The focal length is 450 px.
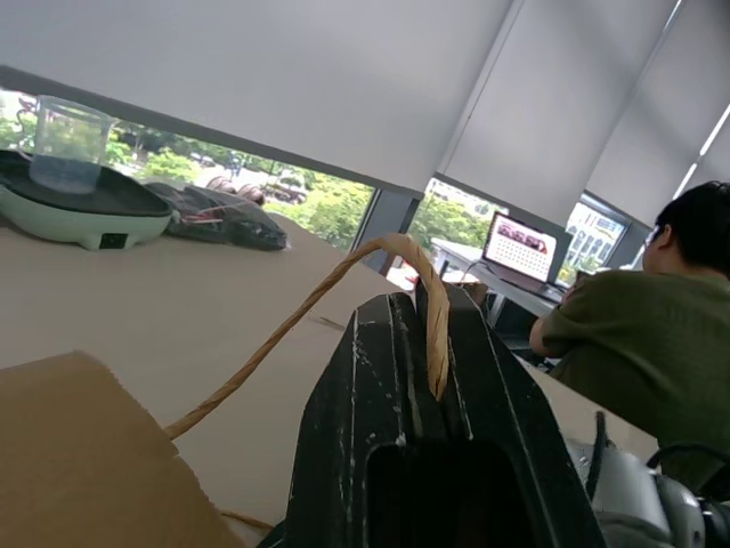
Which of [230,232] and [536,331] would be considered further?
[536,331]

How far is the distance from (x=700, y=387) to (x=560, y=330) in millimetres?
268

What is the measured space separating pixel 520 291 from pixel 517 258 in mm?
214

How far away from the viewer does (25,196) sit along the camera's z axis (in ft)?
1.463

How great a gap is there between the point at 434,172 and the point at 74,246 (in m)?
1.288

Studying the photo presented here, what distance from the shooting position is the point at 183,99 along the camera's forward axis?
2.692 feet

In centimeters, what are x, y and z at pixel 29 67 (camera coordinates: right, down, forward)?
(-47.4, -28.8, 62.8)

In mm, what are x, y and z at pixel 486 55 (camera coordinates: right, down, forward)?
(401, -726, 1496)

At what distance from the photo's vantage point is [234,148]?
954mm

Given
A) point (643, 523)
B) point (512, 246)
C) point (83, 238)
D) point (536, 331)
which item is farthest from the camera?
point (512, 246)

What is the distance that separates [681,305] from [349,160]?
2.769 feet

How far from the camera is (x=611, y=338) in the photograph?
0.909m

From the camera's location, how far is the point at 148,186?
0.626 metres

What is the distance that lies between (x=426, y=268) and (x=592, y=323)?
989 mm

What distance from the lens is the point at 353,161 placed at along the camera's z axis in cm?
125.1

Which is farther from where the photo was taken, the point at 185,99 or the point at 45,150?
the point at 185,99

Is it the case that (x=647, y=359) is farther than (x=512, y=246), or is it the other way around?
(x=512, y=246)

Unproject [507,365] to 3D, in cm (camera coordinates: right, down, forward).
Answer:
(2.0, 1.3, 6.5)

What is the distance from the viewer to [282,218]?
3.049 feet

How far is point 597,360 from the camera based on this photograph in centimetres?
91.2

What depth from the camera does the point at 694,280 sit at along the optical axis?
0.916 metres

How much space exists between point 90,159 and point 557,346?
3.008 ft

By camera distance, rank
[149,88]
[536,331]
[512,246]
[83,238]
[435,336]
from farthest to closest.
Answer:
[512,246] → [536,331] → [149,88] → [83,238] → [435,336]
